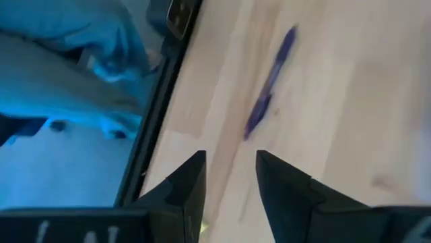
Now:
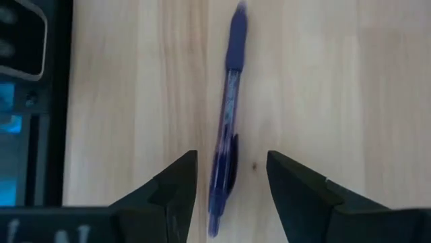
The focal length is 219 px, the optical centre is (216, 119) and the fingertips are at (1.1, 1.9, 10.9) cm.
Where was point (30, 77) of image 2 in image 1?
[178, 37]
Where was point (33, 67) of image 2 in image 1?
[181, 31]
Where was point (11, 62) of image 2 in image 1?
[177, 26]
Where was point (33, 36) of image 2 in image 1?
[186, 16]
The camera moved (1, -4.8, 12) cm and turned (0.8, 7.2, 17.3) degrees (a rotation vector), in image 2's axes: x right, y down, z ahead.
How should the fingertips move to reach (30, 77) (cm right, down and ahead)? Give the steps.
Match in image 1: (178, 37)
Lens distortion: small
Without the rotation = (178, 37) rotated by (-0.8, -7.2, -17.3) degrees = (126, 57)
Parallax in x = 126 - 30 = 96 px
Pixels from centre = 126 - 216 = -90 px
Depth = (focal length × move right - pixels from centre × move ahead) / parallax = (219 × 1 - (-90) × 12) / 96 = (219 - (-1080)) / 96 = 1299 / 96 = 13.5 cm
Right of the camera = (x - centre x) × depth / focal length = (30 - 216) × 13.5 / 219 = -11.5 cm
Down from the camera = (y - centre y) × depth / focal length = (77 - 119) × 13.5 / 219 = -2.6 cm
From the fingertips = (right, down, depth) - fingertips = (-11.5, -2.6, 13.5) - (1.1, 1.9, 10.9) = (-12.6, -4.5, 2.6) cm
Is that point where the fingertips would close? no
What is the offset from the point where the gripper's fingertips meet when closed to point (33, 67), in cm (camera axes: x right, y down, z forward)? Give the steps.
Match in image 1: (181, 31)
Lens distortion: small
Without the rotation = (181, 31) rotated by (-0.8, -7.2, -17.3) degrees = (127, 50)
Parallax in x = 127 - 33 = 94 px
Pixels from centre = 127 - 216 = -89 px
Depth = (focal length × move right - pixels from centre × move ahead) / parallax = (219 × 1 - (-89) × 12) / 94 = (219 - (-1068)) / 94 = 1287 / 94 = 13.7 cm
Right of the camera ≈ -11.6 cm
Down from the camera ≈ -3.3 cm
From the fingertips = (right, down, depth) - fingertips = (-11.6, -3.3, 13.7) - (1.1, 1.9, 10.9) = (-12.7, -5.2, 2.8) cm
Is that point where the fingertips would close? no
